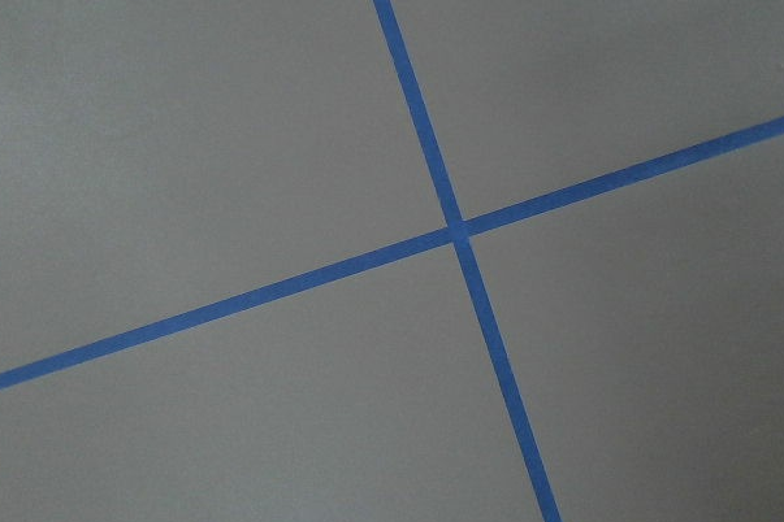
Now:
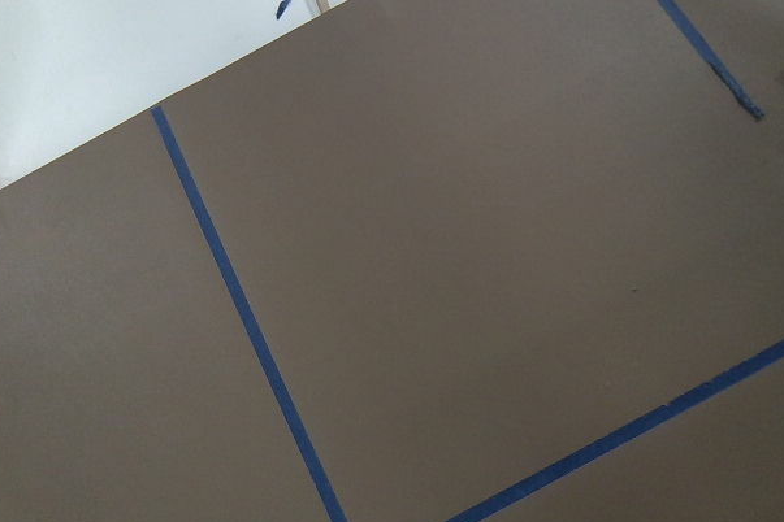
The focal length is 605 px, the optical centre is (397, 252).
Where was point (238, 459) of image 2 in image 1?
[326, 93]
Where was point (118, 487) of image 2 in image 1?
[180, 106]
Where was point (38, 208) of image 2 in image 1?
out of view
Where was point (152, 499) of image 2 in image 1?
[220, 124]
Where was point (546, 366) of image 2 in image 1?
[713, 36]
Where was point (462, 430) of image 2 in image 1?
[597, 95]
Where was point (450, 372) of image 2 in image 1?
[596, 26]
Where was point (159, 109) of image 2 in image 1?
out of view
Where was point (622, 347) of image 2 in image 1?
out of view
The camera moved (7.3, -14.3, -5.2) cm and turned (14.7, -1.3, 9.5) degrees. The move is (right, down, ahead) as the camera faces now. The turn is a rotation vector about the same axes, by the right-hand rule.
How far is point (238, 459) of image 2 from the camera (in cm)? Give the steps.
Same point in image 1: (326, 93)
Lens distortion: small
Without the rotation = (326, 93) rotated by (-14.7, 1.3, -9.5) degrees = (330, 263)
Disparity in y = 263 - 459 = -196 px
Pixels from centre = 263 - 252 = 11 px
Depth = (focal length * move down - pixels from centre * move ahead) / disparity = (605 * (-14.3) - 11 * (-5.2)) / (-196) = (-8651.5 - (-57.2)) / (-196) = -8594.3 / (-196) = 43.8 cm
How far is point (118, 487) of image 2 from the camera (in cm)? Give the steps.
Same point in image 1: (180, 106)
Lens distortion: small
Without the rotation = (180, 106) rotated by (-14.7, 1.3, -9.5) degrees = (192, 299)
Disparity in y = 299 - 487 = -188 px
Pixels from centre = 299 - 252 = 47 px
Depth = (focal length * move down - pixels from centre * move ahead) / disparity = (605 * (-14.3) - 47 * (-5.2)) / (-188) = (-8651.5 - (-244.4)) / (-188) = -8407.1 / (-188) = 44.7 cm
